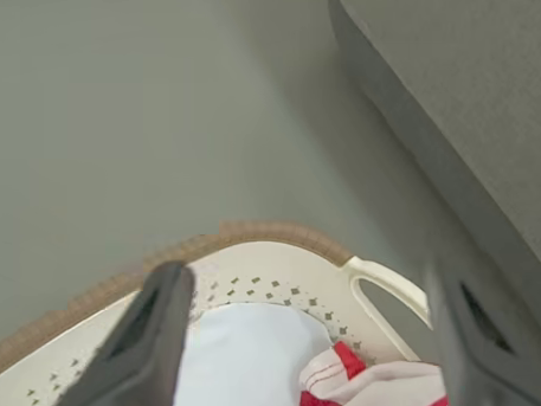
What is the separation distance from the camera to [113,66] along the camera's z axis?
54.6 centimetres

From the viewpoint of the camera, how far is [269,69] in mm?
597

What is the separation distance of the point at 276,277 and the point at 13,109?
0.294m

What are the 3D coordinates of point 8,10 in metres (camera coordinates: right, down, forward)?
(-0.242, -0.179, 0.549)

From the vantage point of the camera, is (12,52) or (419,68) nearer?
(419,68)

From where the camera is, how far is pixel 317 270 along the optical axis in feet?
1.094

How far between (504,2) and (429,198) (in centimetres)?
22.3

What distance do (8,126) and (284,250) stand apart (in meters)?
0.289

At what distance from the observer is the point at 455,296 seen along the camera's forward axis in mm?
93

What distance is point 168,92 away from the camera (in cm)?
54.7

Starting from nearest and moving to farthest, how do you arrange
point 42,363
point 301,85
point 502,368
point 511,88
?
point 502,368, point 42,363, point 511,88, point 301,85

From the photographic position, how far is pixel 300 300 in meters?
0.358

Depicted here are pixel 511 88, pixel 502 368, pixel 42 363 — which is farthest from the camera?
pixel 511 88

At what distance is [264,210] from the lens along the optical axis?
1.661ft

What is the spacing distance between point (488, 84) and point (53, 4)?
41.0 centimetres

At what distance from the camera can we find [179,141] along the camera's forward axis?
522 mm

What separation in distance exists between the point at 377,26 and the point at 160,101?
0.674ft

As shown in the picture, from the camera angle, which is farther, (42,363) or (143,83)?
(143,83)

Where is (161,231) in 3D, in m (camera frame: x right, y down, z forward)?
(-0.087, 0.023, 0.472)

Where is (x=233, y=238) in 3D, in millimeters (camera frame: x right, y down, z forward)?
(-19, 20, 314)

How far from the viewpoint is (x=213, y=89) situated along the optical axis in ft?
1.853

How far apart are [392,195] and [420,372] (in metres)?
0.271
